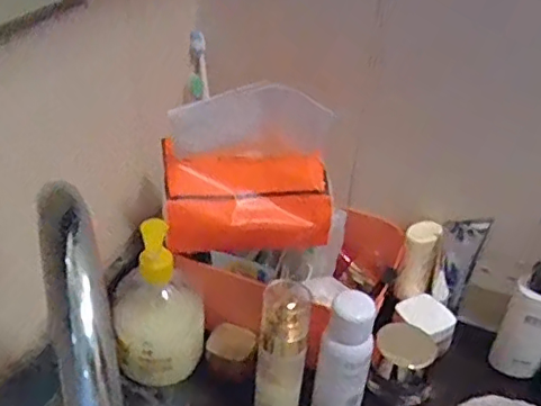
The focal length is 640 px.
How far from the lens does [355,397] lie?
1.875 feet

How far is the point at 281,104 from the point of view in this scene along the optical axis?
57.1 centimetres

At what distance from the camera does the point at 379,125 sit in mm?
757

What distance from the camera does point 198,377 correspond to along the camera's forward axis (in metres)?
0.623

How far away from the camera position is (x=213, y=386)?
2.041ft

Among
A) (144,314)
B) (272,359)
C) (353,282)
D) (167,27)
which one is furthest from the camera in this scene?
(353,282)

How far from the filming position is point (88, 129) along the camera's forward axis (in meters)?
0.649

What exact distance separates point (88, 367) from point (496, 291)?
0.558m

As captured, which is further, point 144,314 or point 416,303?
point 416,303

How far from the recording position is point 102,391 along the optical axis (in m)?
0.256

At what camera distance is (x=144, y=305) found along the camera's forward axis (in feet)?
1.943

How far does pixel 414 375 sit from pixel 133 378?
0.270 metres

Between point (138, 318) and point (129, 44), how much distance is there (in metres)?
0.272

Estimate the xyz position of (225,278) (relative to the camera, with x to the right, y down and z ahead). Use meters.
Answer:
(-0.043, 0.072, 0.612)

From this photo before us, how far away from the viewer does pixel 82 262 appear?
270mm

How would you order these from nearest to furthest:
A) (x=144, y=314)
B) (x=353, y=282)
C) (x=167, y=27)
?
(x=144, y=314)
(x=167, y=27)
(x=353, y=282)

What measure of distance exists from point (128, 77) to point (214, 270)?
0.217 metres

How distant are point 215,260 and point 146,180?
5.00 inches

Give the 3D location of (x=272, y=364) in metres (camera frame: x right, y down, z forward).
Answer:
(0.002, 0.136, 0.539)

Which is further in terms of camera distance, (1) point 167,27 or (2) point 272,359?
(1) point 167,27

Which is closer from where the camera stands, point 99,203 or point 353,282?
point 99,203

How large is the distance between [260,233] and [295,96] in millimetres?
129

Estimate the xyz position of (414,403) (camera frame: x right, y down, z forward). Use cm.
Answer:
(13.6, 19.0, 61.5)
